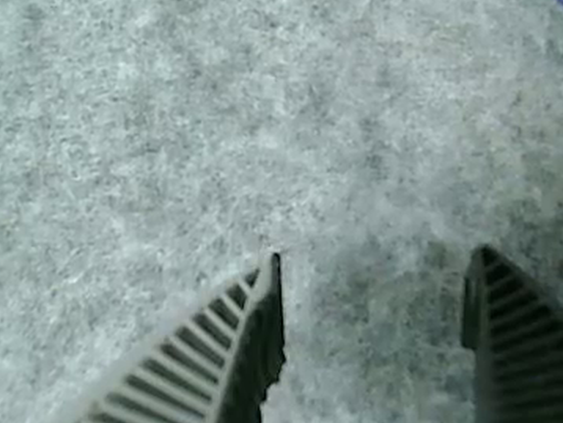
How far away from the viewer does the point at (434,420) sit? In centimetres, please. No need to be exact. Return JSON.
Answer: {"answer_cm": 15}
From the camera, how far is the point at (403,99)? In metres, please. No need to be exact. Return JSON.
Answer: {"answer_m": 0.15}
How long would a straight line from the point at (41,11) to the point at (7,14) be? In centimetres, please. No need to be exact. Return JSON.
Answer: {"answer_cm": 1}
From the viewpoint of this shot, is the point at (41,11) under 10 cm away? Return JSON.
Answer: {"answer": false}
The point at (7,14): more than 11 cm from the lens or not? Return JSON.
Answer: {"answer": true}
